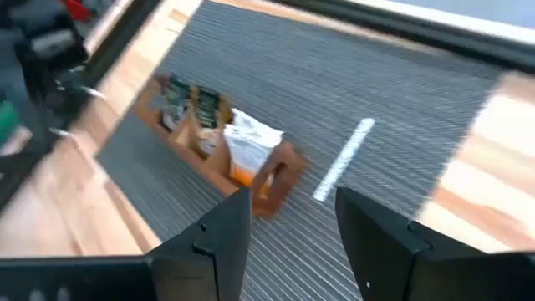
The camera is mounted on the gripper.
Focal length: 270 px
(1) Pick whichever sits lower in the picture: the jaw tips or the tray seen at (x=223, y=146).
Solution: The jaw tips
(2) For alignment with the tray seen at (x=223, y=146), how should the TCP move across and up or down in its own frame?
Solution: 0.065 meters to the left, 0.049 meters down
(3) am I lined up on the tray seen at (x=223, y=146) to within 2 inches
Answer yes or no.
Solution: No
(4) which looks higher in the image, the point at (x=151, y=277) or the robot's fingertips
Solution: The robot's fingertips
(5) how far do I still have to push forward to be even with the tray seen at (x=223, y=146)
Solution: Approximately 0.196 meters
